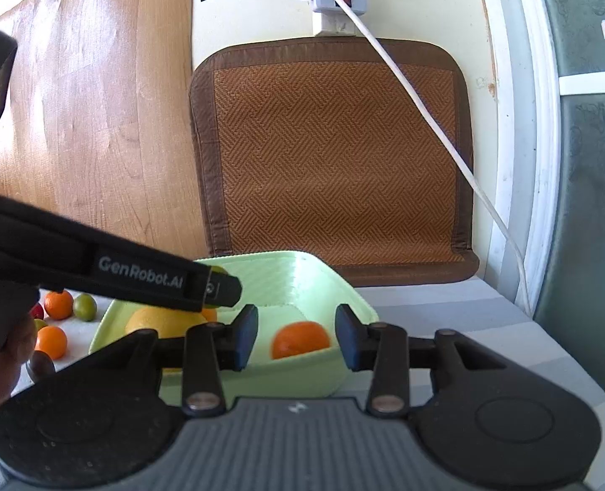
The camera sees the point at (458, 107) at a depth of 368 mm.
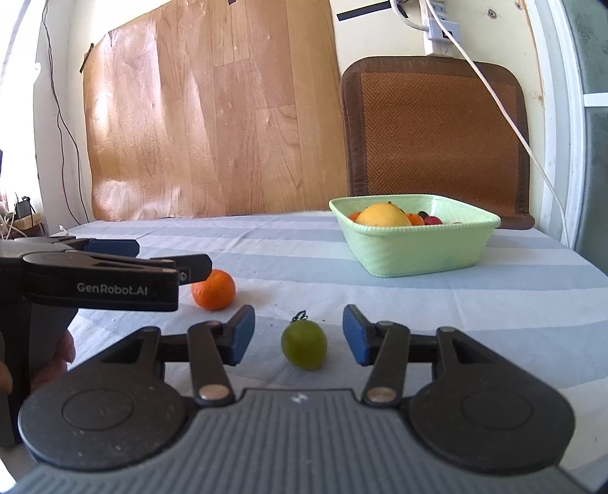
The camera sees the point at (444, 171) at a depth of 469 mm.
